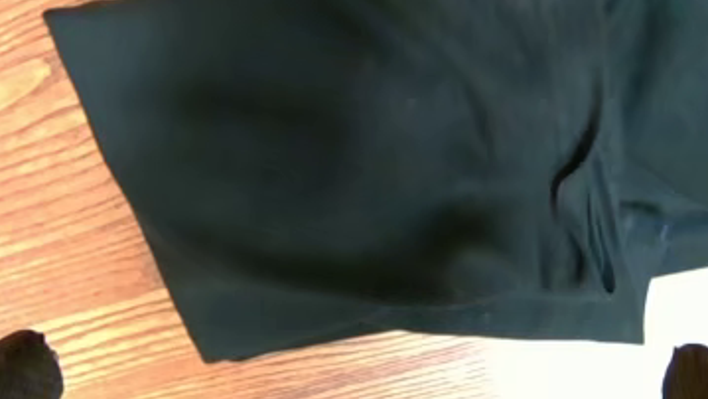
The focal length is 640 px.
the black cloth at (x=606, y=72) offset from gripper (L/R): 9 centimetres right
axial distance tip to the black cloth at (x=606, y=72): 16 centimetres
